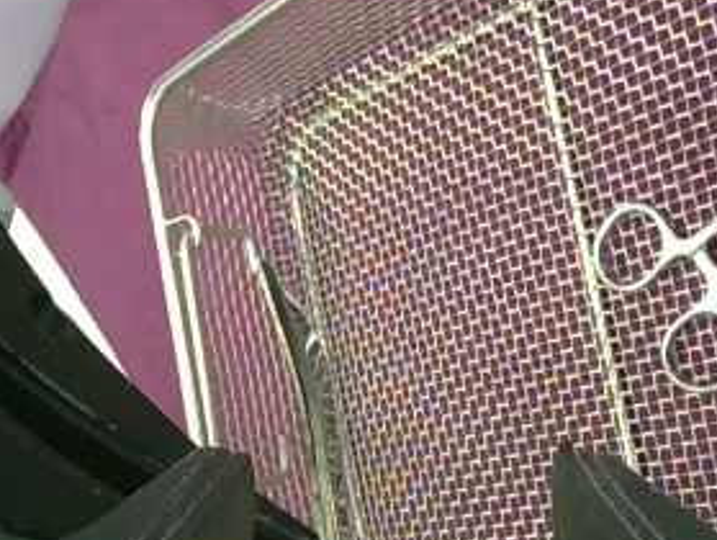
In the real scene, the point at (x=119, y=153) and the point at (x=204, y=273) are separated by 157 mm, point to point.
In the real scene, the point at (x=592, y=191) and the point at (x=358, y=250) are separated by 122 mm, point to point.
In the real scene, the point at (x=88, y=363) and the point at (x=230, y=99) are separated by 313 mm, point to point.
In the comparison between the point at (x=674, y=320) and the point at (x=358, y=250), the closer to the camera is the point at (x=674, y=320).
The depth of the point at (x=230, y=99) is 468 mm.
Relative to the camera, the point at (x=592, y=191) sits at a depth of 354 mm.
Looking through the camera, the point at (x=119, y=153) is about 592 mm away.
